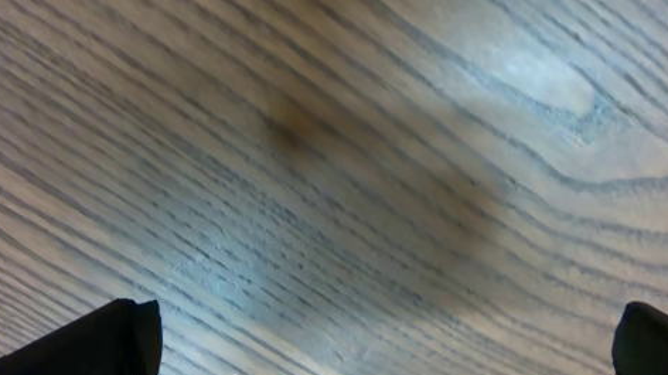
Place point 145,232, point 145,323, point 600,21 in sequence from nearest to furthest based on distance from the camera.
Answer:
point 145,323 < point 600,21 < point 145,232

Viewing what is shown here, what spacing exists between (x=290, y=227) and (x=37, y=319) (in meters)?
0.095

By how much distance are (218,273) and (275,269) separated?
19 mm

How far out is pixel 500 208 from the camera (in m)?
0.140

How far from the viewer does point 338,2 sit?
0.414 feet

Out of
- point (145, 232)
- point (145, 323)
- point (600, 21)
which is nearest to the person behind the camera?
point (145, 323)

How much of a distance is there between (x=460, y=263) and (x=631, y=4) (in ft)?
0.297

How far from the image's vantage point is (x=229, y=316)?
15.9cm

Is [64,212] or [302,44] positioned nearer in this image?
[302,44]

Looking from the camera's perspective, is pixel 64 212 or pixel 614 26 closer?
pixel 614 26

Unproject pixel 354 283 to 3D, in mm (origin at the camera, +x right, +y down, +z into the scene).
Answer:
(7, 31, 152)

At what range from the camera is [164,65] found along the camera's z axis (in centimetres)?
13.6

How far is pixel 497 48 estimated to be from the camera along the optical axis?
12.6 centimetres

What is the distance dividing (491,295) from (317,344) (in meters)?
0.061

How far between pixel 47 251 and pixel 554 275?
0.165 m

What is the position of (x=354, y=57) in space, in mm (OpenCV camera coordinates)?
(6, -37, 130)

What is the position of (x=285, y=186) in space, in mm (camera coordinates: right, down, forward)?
(-15, -1, 144)

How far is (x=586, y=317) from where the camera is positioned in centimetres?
14.9

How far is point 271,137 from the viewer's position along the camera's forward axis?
14.0cm

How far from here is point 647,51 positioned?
12.2 cm

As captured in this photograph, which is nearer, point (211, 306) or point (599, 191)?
point (599, 191)

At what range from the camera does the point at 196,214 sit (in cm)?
14.9

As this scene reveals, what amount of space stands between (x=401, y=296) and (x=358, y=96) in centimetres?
6.7
